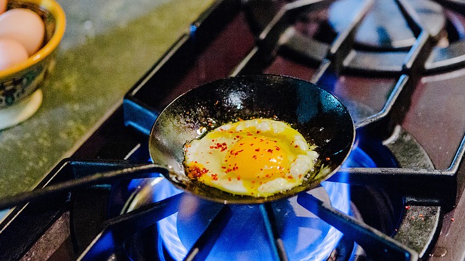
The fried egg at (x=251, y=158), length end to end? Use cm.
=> Best guess, 10.7 cm.
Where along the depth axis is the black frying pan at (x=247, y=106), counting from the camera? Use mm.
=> That's 665 mm.
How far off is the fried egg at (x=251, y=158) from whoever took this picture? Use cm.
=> It's 61.7 cm away.
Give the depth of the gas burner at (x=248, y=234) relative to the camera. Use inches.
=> 22.5 in or so.
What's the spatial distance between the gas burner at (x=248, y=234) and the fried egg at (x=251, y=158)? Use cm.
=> 7.3 cm
